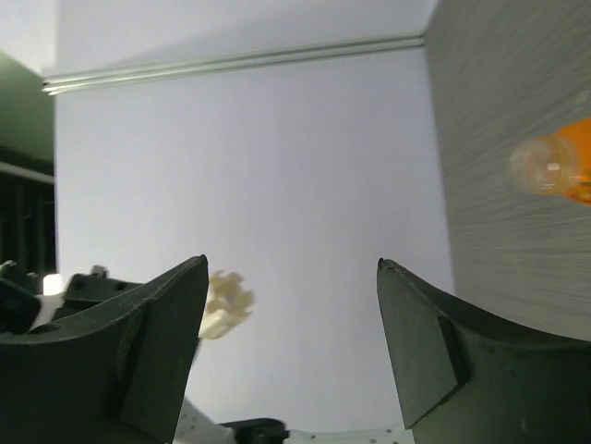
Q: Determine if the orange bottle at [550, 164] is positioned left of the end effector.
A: no
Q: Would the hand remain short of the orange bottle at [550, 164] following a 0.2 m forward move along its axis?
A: no
